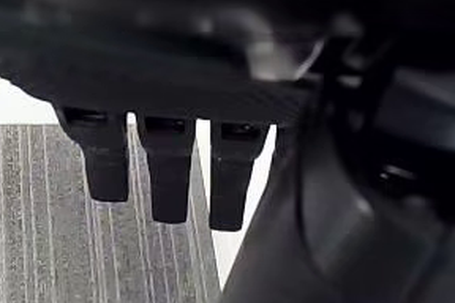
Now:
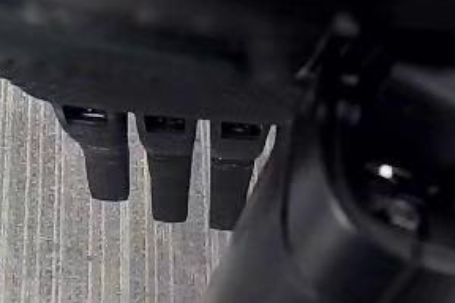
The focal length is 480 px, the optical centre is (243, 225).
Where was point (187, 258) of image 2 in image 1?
out of view
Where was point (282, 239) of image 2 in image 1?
on the gripper
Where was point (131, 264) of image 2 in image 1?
out of view
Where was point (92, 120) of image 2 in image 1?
on the gripper
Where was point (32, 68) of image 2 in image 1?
on the gripper
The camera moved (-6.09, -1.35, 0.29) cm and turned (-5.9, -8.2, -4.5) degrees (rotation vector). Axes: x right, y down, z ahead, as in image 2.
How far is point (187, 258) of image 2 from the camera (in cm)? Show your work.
Same point in image 1: out of view, so can't triangulate
Depth by eye ≈ 68.5 cm
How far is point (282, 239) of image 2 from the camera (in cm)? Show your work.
Same point in image 1: it moves with the camera, so can't triangulate
Depth by eye ≈ 6.1 cm
